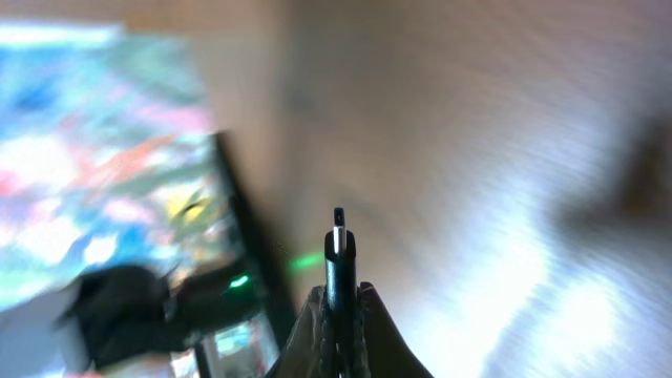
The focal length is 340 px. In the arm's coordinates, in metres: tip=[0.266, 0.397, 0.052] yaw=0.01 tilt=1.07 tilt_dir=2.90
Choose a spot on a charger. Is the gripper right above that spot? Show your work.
Charger: pixel (336, 257)
Spot straight below the gripper: (476, 268)
Gap right in the image ≈ 0.009 m, after correcting for the viewing angle (in raw pixels, the point is left of the landing spot)
Gap up in the image ≈ 0.021 m
Image right, in the arm's axes = (cos(yaw), sin(yaw)) = (cos(0.01), sin(0.01)) = (1.000, 0.010)
Image up, in the arm's axes = (-sin(yaw), cos(yaw)) = (-0.010, 1.000)
Move = gap right · image right + gap up · image up = 0.009 · (1.000, 0.010) + 0.021 · (-0.010, 1.000) = (0.009, 0.021) m
Target = tip + move = (0.266, 0.397) + (0.009, 0.021) = (0.275, 0.418) m
Length of the move = √(0.009² + 0.021²) = 0.023 m
Lined up (within 0.02 m)? 0.023 ≥ 0.02, so no
